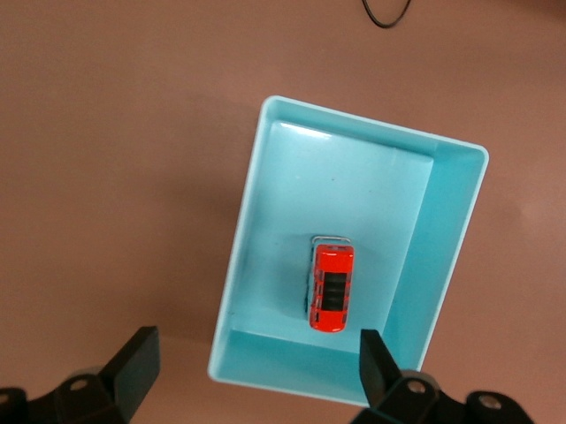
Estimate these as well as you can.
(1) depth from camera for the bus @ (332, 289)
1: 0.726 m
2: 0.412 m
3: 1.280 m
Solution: 2
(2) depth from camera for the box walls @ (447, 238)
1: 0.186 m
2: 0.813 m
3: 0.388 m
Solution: 3
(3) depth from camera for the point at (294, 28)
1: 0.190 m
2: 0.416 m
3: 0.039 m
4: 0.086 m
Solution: 2
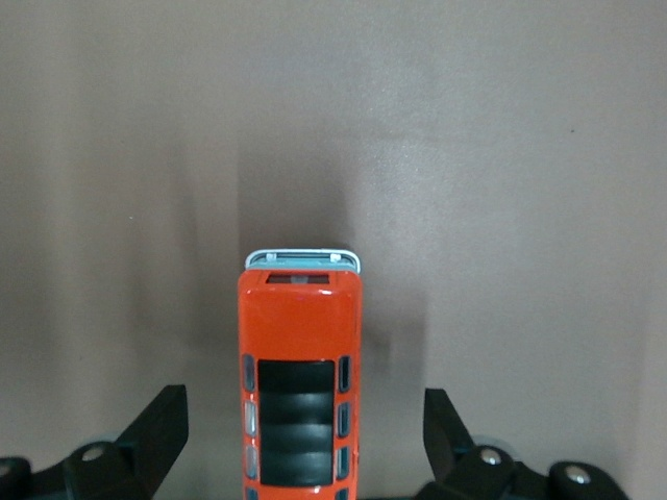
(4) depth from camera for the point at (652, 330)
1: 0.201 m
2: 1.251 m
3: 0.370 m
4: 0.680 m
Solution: 1
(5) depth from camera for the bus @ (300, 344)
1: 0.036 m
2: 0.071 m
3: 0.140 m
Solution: 3
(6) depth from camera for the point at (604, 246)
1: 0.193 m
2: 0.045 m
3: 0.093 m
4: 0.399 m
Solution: 1
